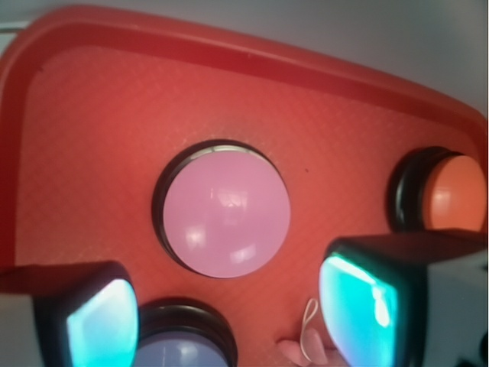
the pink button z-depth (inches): 5.3
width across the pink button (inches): 3.1
